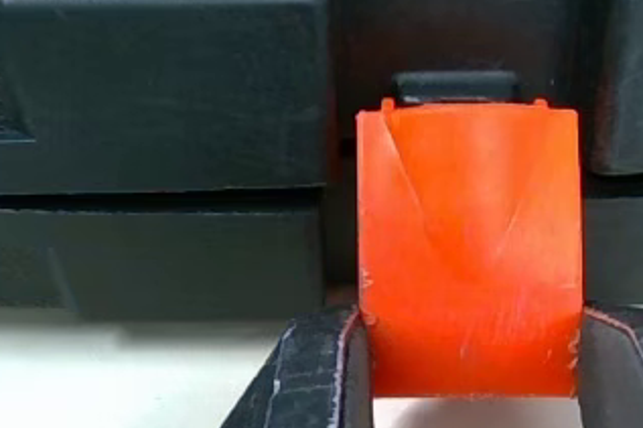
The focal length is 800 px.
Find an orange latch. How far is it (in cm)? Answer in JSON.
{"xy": [471, 185], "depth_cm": 9.9}
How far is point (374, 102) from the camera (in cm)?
10.9
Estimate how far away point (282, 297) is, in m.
0.126
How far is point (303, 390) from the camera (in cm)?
7.4
